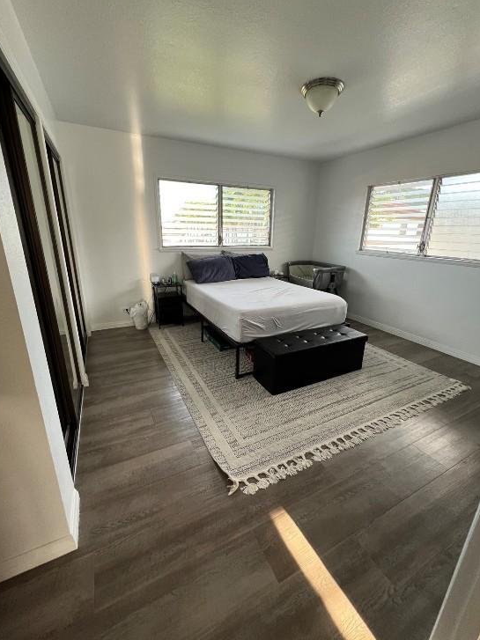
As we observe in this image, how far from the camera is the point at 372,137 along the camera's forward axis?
3329 mm

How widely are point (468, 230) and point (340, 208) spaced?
75.9 inches

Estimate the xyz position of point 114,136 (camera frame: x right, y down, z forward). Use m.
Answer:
(-1.57, -2.32, 3.32)

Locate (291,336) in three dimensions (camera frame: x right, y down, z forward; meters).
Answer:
(0.51, 0.16, 2.60)

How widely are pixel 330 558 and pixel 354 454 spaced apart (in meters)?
0.68

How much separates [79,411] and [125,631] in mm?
1457

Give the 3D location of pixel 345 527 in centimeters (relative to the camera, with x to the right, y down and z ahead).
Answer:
(53, 104, 135)

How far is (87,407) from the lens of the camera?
2.18 metres

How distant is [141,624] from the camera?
3.33 feet

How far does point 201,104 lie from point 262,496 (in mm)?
3259

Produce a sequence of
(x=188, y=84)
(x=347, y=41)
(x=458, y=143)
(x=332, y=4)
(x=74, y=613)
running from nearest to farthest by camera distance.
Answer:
(x=74, y=613)
(x=332, y=4)
(x=347, y=41)
(x=188, y=84)
(x=458, y=143)

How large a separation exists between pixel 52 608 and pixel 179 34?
9.72 feet

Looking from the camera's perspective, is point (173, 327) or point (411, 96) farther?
point (173, 327)

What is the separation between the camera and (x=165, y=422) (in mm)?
2034

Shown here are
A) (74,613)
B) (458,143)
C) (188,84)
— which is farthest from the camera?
(458,143)

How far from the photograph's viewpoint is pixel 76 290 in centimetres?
292

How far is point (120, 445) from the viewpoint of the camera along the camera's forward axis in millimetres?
1816

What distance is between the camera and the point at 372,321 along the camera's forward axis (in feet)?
13.6

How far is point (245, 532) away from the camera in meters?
1.32

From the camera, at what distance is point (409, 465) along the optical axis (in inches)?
67.0

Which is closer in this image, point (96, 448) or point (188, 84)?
point (96, 448)

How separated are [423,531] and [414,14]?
2.75 m

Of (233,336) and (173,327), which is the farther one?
(173,327)
